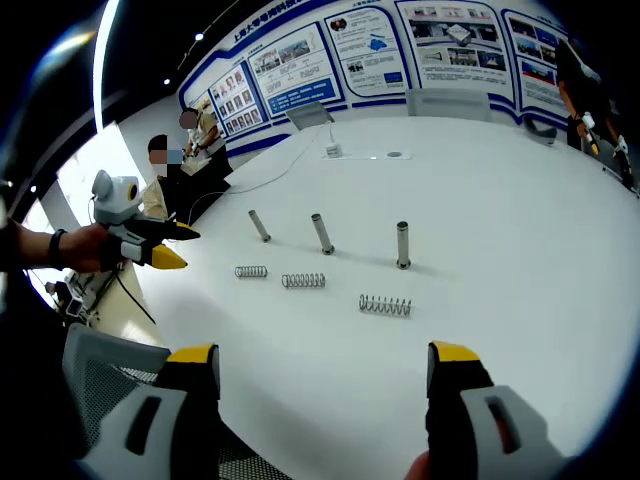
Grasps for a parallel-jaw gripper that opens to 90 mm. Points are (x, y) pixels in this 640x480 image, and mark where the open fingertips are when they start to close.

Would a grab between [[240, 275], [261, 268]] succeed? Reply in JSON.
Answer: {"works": false, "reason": "slips"}

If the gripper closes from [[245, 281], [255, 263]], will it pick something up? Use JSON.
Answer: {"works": true}

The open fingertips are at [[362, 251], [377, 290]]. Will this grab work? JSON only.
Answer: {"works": false, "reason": "misses"}

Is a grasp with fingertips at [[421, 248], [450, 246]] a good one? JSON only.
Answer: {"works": false, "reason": "misses"}

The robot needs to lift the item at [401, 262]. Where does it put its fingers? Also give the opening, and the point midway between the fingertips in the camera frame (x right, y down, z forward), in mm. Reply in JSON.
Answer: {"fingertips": [[388, 248], [418, 246]], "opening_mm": 33, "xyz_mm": [83, -1, 211]}

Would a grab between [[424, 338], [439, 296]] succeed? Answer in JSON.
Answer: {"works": false, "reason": "misses"}

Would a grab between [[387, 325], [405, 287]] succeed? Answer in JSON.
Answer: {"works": true}

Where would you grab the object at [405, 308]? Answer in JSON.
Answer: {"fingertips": [[392, 319], [405, 294]]}

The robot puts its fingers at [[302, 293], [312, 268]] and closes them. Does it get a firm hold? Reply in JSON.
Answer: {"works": true}

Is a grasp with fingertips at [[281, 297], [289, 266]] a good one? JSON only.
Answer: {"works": false, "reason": "slips"}

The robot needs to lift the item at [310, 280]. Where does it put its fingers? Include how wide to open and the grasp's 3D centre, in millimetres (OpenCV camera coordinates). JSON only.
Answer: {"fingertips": [[302, 292], [309, 269]], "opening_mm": 35, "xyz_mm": [-22, 39, 250]}

